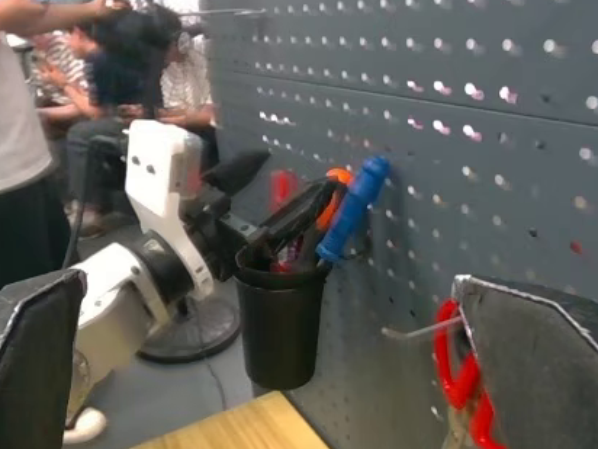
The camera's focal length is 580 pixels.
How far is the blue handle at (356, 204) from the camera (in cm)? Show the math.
Real size ≈ 8.3 cm
Opposite edges: (327, 261), (381, 158)
Size in the image = sqrt((381 - 327)^2 + (261 - 158)^2) = 116 px
Distance from the camera = focal length * real size / size in the image = 580 * 8.3 / 116 = 41.5 cm
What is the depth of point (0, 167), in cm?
116.2
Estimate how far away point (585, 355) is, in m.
0.072
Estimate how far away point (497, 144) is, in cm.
31.3
